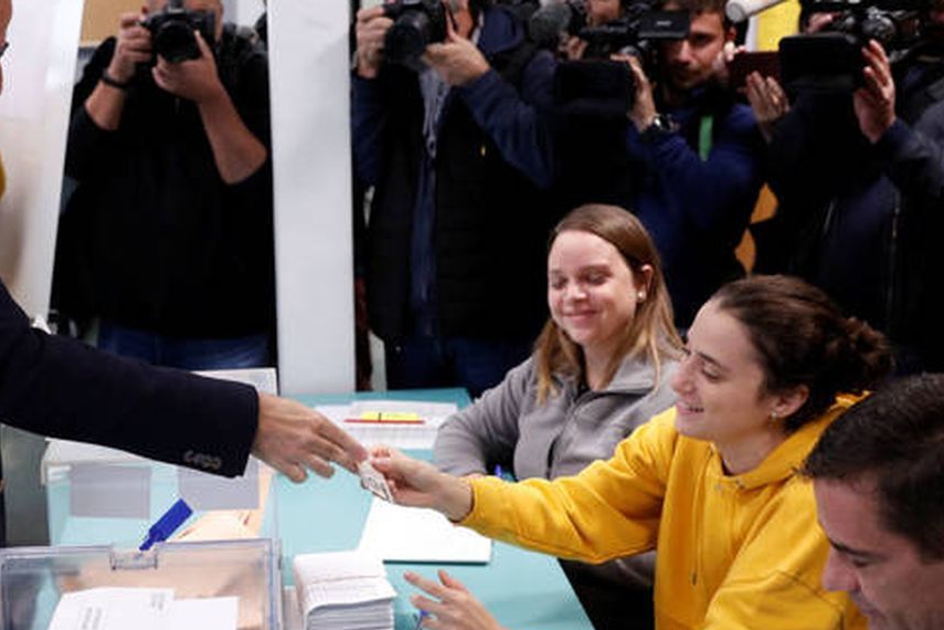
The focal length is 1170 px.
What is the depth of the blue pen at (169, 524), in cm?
155.9
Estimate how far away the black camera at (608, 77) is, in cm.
282.8
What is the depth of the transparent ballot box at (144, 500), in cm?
167.9
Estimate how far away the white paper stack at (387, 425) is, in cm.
257.1
